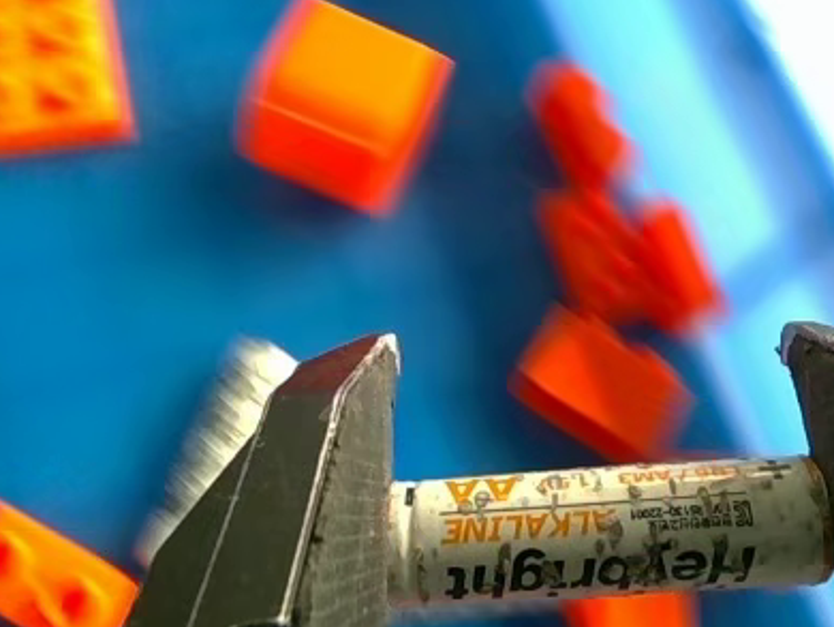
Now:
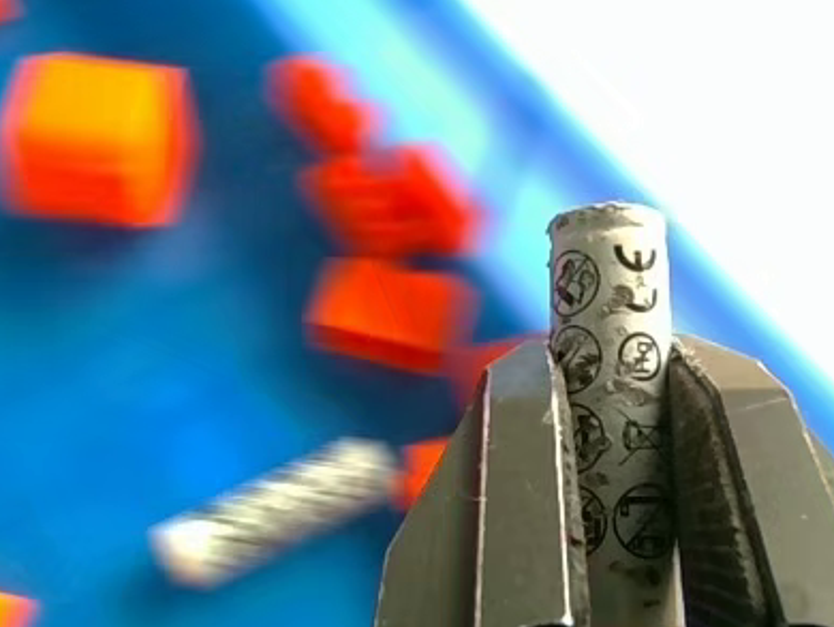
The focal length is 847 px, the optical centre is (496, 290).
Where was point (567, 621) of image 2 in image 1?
on the gripper
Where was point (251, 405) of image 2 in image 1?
[427, 443]
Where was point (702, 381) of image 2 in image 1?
on the gripper
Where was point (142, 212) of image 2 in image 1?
[368, 194]
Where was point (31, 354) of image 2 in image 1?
[214, 316]
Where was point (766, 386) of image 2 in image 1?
on the gripper
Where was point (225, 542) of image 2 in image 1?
hidden
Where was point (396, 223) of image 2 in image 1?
[631, 287]
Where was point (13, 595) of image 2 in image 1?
[140, 584]
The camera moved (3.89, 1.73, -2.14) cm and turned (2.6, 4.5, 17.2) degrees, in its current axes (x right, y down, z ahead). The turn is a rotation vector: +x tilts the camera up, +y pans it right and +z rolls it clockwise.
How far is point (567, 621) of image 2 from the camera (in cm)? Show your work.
Match in image 1: it moves with the camera, so can't triangulate
Estimated depth ≈ 5.8 cm
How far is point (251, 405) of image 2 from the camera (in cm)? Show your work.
Match in image 1: (427, 443)
Lens distortion: small
Corrected for the turn = (427, 443) rotated by (-2.6, -4.5, -17.2) degrees = (415, 508)
Parallax in x = 415 − 251 = 164 px
Pixels from centre = 415 − 496 = -81 px
Depth = (focal length × move right − pixels from centre × move ahead) ÷ parallax = (847 × 3.89 − (-81) × (-2.14)) ÷ 164 = (3294.83 − 173.34) ÷ 164 = 3121.49 ÷ 164 = 19.0 cm
